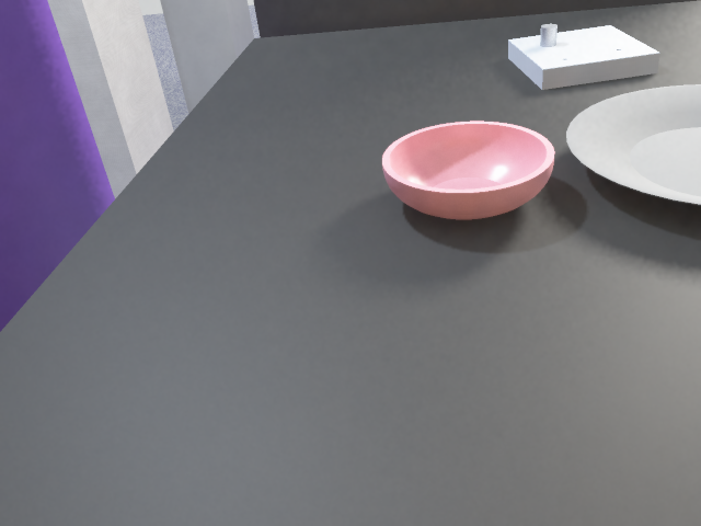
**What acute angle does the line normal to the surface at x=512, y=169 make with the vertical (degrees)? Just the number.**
36

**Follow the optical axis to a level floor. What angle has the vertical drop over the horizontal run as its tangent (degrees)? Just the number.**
33

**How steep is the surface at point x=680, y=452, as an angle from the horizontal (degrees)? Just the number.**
0

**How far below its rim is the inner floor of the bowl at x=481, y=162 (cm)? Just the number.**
2.9

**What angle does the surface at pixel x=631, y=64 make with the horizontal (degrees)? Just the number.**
90

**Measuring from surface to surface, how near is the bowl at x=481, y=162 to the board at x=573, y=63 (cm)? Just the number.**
14.9

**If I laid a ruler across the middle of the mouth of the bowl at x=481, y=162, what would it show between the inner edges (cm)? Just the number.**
9.4

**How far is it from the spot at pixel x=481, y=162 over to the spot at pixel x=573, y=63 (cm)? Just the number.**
18.5

